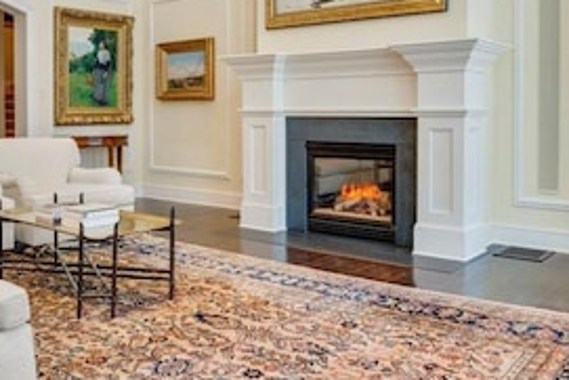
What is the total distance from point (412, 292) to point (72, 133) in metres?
4.87

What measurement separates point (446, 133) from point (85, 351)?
313 centimetres

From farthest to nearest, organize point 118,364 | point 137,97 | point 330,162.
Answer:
point 137,97
point 330,162
point 118,364

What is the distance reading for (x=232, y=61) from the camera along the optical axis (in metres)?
6.09

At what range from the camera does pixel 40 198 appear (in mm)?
5336

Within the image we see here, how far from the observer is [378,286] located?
4.19 m

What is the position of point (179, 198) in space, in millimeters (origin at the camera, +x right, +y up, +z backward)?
(-1283, -82, -7826)

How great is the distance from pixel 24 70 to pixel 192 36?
194cm

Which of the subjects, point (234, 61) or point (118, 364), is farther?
point (234, 61)

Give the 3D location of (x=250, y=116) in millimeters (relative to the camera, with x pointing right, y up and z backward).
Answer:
(-333, 719, -6182)

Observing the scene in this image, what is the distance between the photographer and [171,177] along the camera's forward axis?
25.9ft

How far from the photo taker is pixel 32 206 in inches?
178

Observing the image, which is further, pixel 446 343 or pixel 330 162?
pixel 330 162

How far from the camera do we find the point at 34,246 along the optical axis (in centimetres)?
499

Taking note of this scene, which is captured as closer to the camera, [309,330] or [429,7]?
[309,330]

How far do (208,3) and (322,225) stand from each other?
120 inches

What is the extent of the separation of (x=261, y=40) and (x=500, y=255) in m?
2.90

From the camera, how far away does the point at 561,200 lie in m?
5.14

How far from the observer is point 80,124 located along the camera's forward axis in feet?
24.5

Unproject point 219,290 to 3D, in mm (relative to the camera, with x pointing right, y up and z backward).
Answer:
(-409, -607, -4042)

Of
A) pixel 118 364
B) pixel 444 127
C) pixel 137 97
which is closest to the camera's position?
pixel 118 364

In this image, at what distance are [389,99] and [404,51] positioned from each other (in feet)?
1.64

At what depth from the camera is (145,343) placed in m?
3.17
